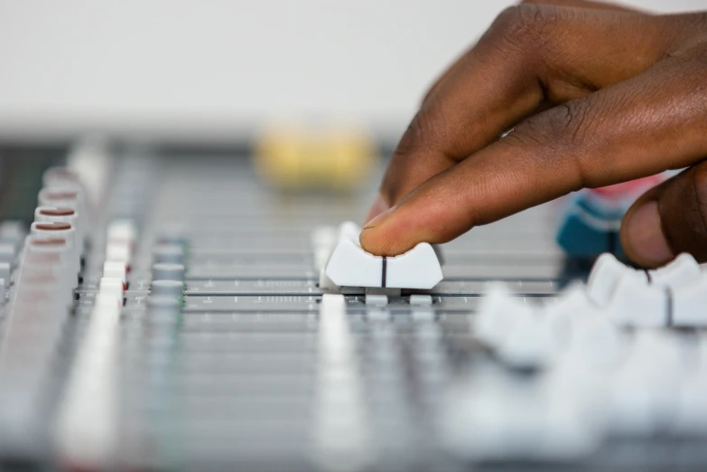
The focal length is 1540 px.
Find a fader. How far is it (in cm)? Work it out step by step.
Pixel: (380, 267)
Edge pixels: (329, 258), (441, 273)
Size in the image = sqrt((441 - 329)^2 + (273 - 258)^2) = 113 px
True size ≈ 2.3 cm
Distance = focal length * true size / size in the image = 1540 * 2.3 / 113 = 31.3 cm
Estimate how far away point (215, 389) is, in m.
0.26
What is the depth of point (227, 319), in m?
0.30
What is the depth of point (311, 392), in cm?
25.6
